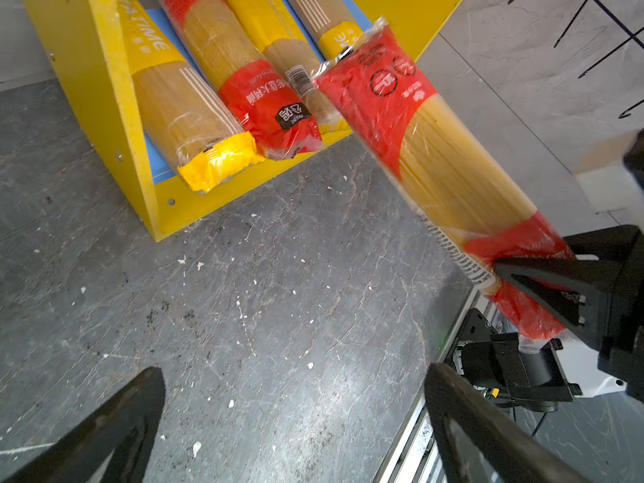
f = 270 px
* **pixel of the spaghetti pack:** (453, 179)
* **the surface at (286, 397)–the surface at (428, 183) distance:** 30.0 centimeters
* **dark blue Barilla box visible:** no
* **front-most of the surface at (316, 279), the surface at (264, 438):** the surface at (264, 438)
